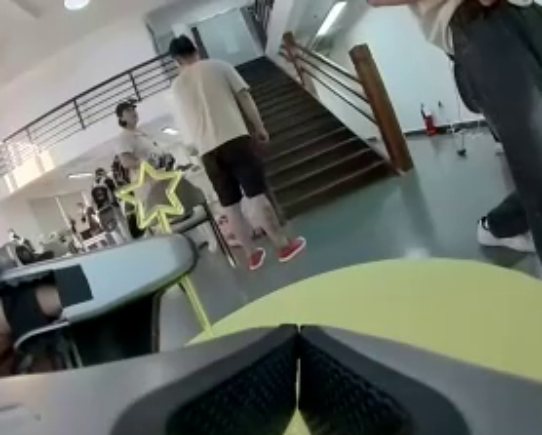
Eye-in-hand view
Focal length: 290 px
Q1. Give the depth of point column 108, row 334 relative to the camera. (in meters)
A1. 0.160

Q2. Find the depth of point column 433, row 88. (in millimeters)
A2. 3159

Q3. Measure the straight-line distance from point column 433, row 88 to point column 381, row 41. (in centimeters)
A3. 120.4

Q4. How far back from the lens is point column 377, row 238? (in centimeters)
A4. 160.3

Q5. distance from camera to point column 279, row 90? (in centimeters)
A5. 434.0

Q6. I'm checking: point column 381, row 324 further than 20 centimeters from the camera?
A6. Yes.

